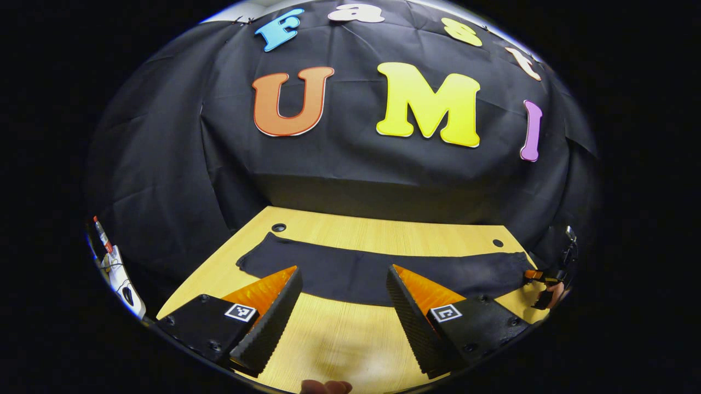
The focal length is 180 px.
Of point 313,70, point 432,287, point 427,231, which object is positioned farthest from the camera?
point 427,231

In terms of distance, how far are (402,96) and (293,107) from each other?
260 millimetres

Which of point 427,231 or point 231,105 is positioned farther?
point 427,231

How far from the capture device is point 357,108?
13.62 inches

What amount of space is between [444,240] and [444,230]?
5.9 cm

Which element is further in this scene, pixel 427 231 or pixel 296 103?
pixel 427 231

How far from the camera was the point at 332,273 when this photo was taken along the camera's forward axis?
394 millimetres

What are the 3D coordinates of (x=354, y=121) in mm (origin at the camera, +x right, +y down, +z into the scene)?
(11, -203, 362)

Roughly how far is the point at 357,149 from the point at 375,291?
0.37 metres

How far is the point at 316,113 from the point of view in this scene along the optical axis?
35.9cm

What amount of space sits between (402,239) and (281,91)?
601 mm

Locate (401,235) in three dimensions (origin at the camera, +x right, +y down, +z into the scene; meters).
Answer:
(0.169, 0.130, 0.544)

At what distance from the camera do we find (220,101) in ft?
1.13

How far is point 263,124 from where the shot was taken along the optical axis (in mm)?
382

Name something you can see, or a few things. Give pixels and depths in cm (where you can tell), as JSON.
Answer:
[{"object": "light wooden counter", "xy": [339, 350]}, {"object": "black cloth wall", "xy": [164, 164]}, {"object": "dark jeans", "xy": [378, 276], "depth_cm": 38.5}]

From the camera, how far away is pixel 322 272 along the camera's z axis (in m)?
0.40

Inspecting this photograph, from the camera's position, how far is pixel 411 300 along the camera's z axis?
84 mm

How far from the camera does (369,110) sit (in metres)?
0.34
